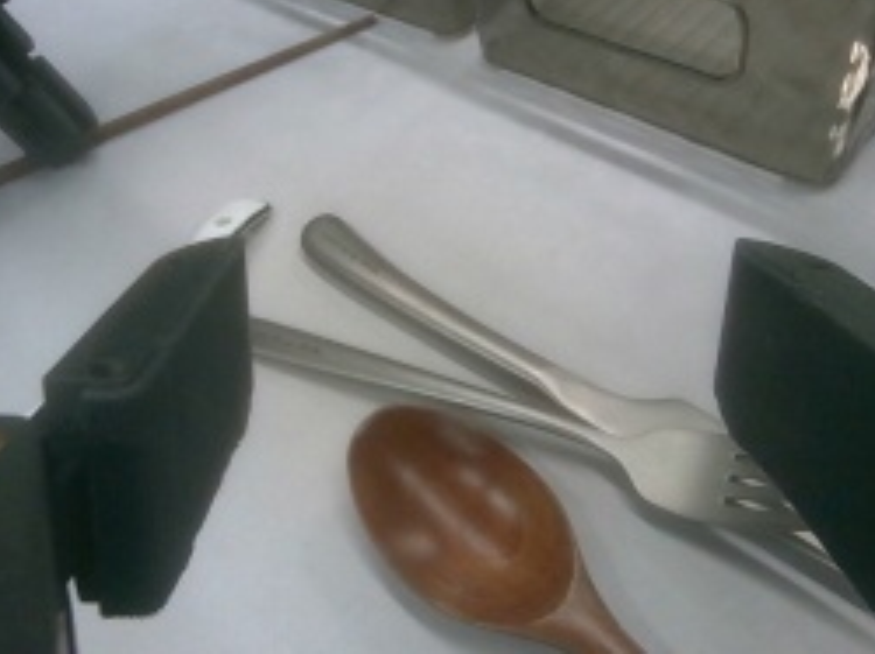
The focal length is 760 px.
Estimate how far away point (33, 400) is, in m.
0.25
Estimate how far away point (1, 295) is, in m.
0.29
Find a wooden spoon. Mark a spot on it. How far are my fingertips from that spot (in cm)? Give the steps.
Where the fingertips would meet: pixel (475, 279), depth: about 11.2 cm
Wooden spoon: pixel (460, 508), depth: about 17.8 cm
Forward = object depth - fingertip depth = 17.8 - 11.2 = 6.6 cm
Right of the fingertips: about 0.2 cm
Down from the fingertips: about 5.8 cm
Distance = sqrt(forward^2 + right^2 + down^2) = sqrt(6.6^2 + 0.2^2 + 5.8^2) = 8.8 cm
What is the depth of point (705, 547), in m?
0.18
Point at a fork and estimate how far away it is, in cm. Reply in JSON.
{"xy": [358, 267], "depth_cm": 25.9}
